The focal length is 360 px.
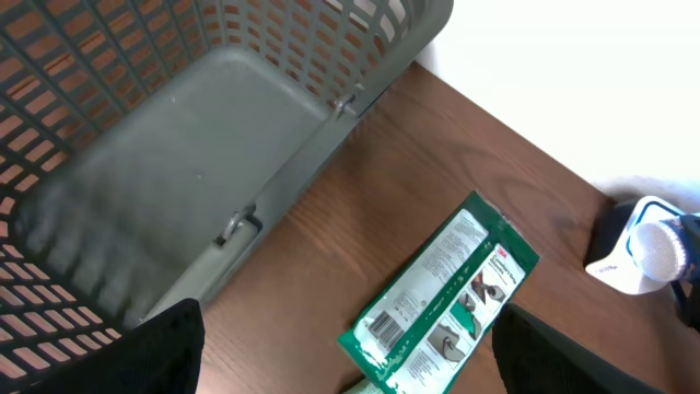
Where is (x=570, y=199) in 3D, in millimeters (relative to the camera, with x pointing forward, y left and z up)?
(571, -352, -4)

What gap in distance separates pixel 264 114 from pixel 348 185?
0.156 meters

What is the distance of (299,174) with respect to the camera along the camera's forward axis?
0.210 meters

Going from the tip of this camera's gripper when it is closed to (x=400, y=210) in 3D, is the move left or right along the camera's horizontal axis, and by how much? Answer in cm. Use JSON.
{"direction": "right", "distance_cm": 7.0}

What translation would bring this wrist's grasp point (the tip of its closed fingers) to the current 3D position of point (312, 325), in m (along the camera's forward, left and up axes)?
(0.344, 0.049, -0.125)

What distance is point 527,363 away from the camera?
7.9 cm

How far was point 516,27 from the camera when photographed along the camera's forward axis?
46.8 cm

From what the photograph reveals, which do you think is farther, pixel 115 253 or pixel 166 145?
pixel 166 145

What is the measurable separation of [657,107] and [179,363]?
57.6 cm

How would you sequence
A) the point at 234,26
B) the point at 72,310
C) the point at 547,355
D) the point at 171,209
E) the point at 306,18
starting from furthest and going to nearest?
1. the point at 234,26
2. the point at 171,209
3. the point at 306,18
4. the point at 72,310
5. the point at 547,355

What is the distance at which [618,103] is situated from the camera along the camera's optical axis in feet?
1.522

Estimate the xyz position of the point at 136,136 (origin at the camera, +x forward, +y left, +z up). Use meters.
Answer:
(0.460, 0.282, 0.080)

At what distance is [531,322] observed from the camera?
0.079 m

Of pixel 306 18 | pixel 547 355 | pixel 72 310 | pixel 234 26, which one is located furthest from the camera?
pixel 234 26

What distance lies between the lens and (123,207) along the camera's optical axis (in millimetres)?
431

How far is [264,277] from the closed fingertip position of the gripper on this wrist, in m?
0.374

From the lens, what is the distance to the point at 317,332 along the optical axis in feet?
1.437

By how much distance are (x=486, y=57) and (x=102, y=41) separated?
19.26 inches

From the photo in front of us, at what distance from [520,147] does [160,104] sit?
549 millimetres

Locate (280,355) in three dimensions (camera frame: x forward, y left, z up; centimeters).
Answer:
(42.2, 8.6, -18.8)

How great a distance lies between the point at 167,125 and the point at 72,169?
0.397 ft

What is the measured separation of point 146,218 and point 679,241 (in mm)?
636

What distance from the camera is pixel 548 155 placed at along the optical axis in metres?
0.591

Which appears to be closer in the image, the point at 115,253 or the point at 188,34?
the point at 115,253

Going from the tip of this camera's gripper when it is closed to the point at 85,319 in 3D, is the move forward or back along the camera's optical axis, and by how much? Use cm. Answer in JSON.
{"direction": "forward", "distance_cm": 25.1}

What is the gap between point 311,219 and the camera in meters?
0.481
